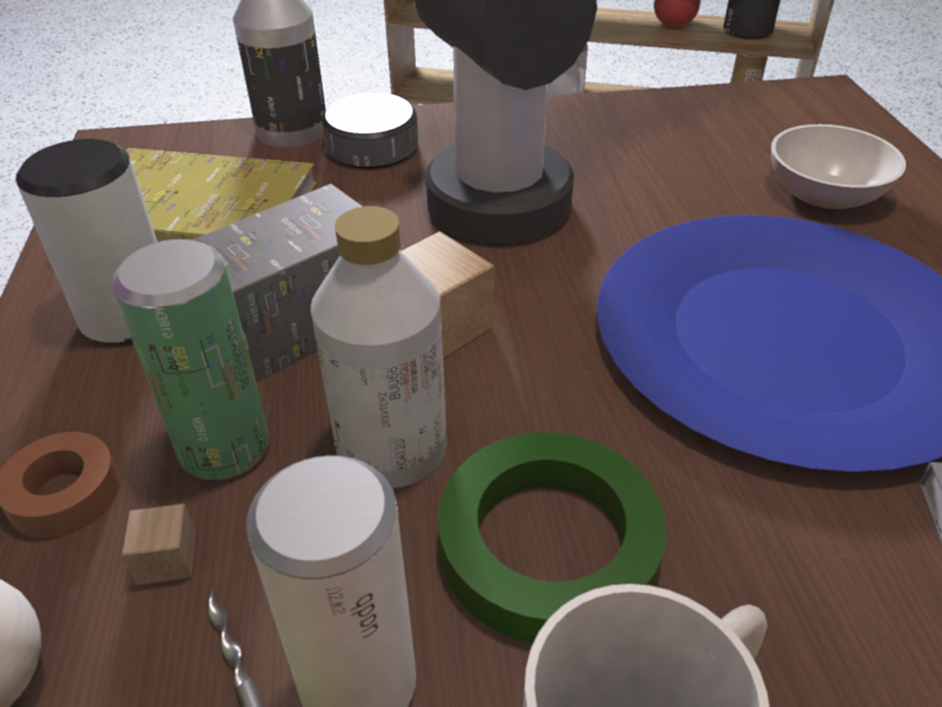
the can at (336, 581) to the block at (159, 544) straight line ... 16.9 cm.
closest to lens, the can at (336, 581) or the bowl at (835, 165) ... The can.
depth at the block at (159, 544) ... 40.7 cm.
